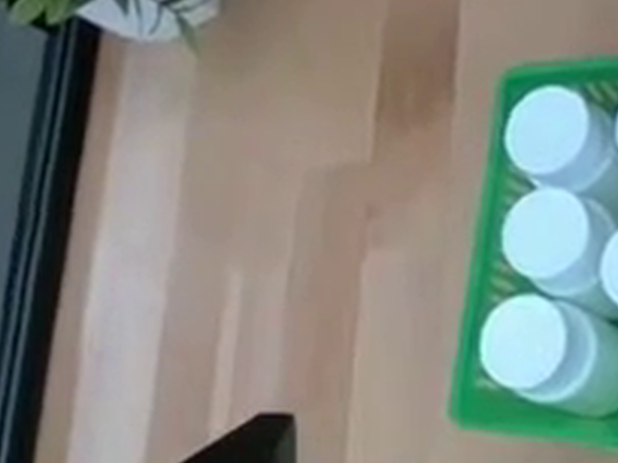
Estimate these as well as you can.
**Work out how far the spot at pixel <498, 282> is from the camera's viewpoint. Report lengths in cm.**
40.0

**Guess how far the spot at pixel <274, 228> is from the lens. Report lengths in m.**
0.554

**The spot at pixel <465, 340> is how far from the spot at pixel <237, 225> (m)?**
0.213

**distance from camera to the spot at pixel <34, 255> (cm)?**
66.2

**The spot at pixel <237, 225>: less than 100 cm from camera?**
Yes

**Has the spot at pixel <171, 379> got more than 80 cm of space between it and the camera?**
No

